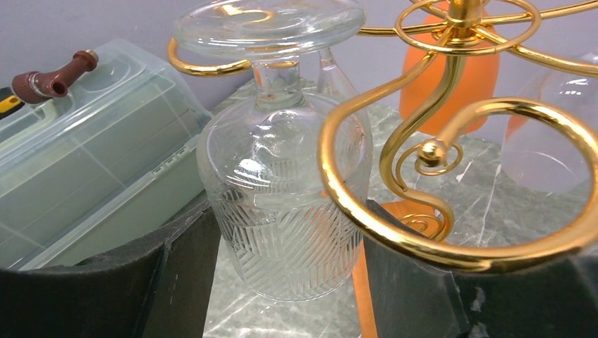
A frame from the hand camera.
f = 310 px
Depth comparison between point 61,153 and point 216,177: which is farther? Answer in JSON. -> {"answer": "point 61,153"}
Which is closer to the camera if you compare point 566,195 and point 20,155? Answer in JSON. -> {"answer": "point 20,155"}
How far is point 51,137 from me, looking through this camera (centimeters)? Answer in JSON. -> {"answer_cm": 33.8}
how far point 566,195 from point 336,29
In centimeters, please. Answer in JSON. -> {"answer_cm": 46.9}
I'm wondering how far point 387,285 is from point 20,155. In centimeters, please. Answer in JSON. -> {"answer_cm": 40.8}
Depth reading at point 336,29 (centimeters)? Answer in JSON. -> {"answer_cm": 8.9}
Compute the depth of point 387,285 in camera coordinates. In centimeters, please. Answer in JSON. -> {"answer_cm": 9.8}
